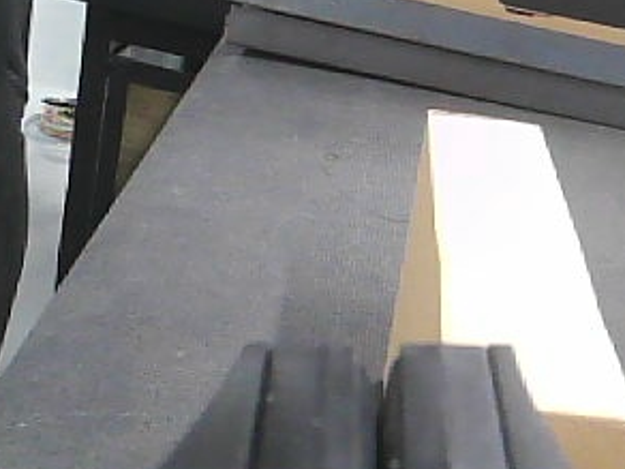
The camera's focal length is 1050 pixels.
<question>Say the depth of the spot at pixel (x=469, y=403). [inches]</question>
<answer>3.9 inches</answer>
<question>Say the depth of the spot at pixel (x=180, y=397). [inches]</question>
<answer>20.3 inches</answer>
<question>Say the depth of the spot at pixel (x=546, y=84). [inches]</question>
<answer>37.2 inches</answer>
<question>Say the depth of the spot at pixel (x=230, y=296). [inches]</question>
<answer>23.7 inches</answer>
